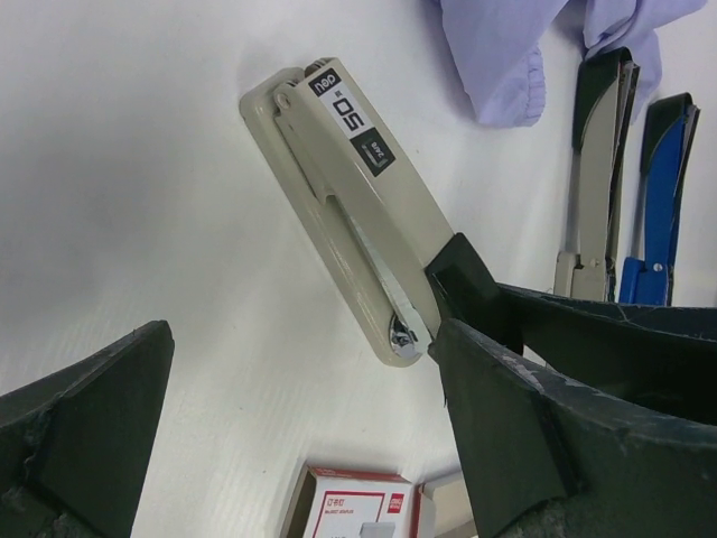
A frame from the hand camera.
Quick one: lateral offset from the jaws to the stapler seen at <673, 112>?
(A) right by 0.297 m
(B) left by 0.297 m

A

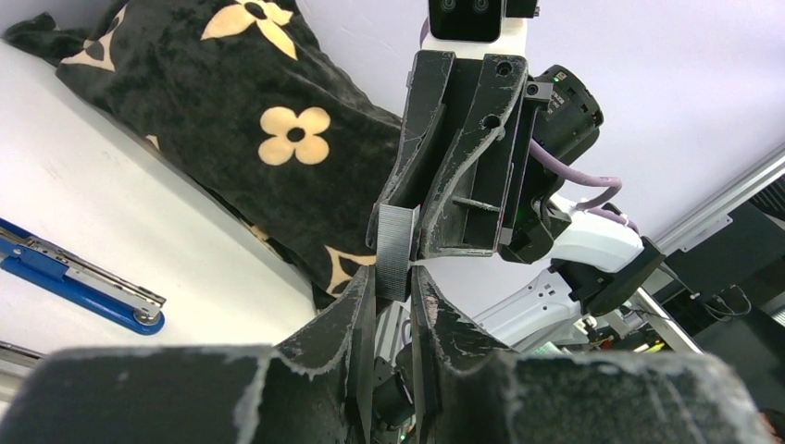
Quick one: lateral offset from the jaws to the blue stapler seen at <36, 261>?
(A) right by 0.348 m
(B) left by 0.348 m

B

